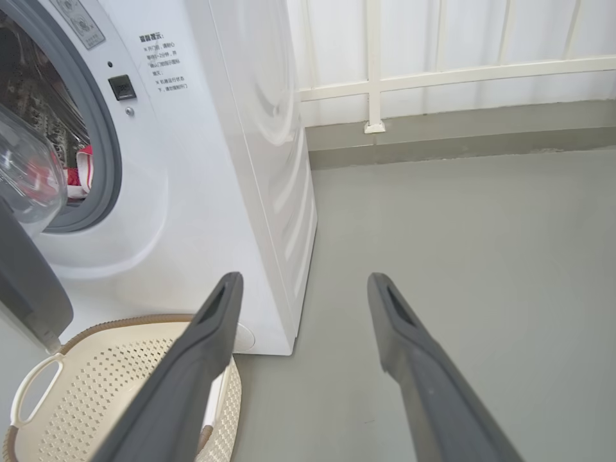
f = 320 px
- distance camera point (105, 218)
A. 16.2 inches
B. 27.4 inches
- A. 16.2 inches
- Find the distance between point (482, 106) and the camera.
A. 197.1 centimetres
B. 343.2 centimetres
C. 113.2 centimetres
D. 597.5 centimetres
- C. 113.2 centimetres
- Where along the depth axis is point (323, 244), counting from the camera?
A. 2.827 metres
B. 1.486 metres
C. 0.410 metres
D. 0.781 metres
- D. 0.781 metres
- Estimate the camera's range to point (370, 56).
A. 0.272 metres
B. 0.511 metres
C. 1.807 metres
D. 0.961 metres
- D. 0.961 metres
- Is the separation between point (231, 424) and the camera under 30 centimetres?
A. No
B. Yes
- A. No
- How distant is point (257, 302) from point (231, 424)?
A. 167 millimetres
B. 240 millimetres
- A. 167 millimetres
